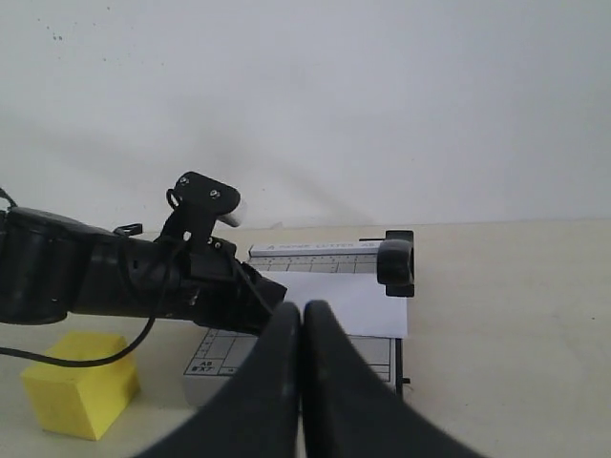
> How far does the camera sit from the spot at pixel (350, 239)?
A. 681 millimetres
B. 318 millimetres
A
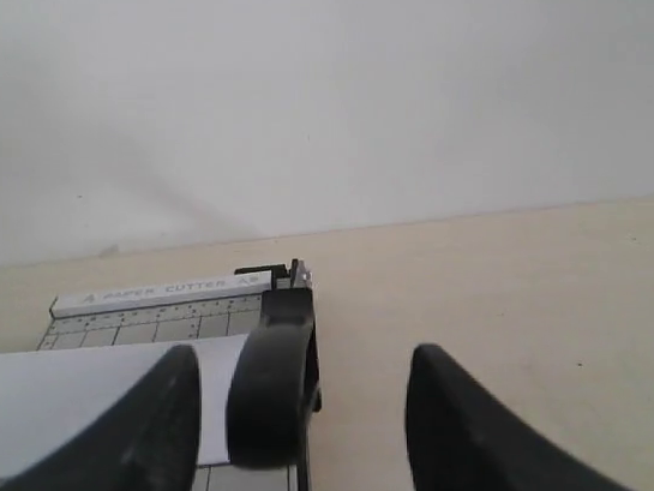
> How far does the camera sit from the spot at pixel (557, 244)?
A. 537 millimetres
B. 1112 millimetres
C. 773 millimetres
A
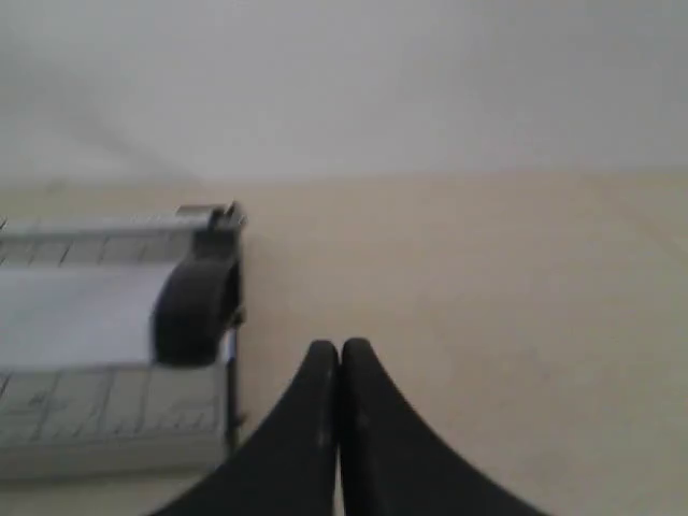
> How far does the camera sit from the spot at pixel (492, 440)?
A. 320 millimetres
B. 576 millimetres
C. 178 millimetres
A
